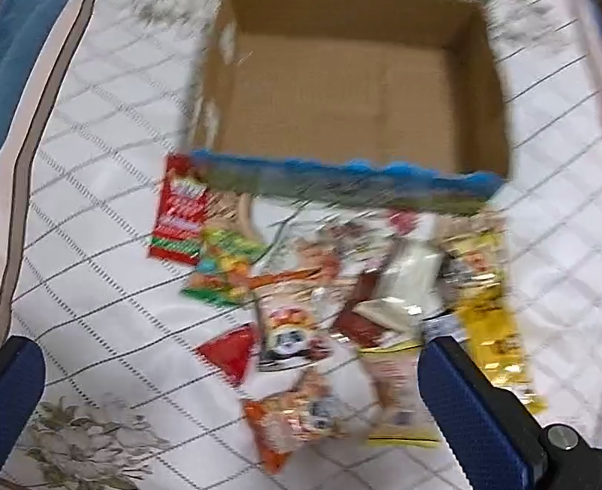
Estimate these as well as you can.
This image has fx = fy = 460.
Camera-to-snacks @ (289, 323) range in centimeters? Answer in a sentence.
Seen from the camera, the snacks @ (289, 323) lie at a depth of 49.6 cm.
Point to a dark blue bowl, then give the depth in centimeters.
I can't answer that: there isn't a dark blue bowl in the photo.
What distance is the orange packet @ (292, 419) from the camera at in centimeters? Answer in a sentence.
The orange packet @ (292, 419) has a depth from the camera of 45.9 cm.
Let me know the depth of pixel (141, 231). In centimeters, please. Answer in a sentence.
The camera depth at pixel (141, 231) is 49.1 cm.
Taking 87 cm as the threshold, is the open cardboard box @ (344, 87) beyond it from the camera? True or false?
False.
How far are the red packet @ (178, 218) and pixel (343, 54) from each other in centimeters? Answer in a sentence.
The distance separating the red packet @ (178, 218) and pixel (343, 54) is roughly 32.3 cm.
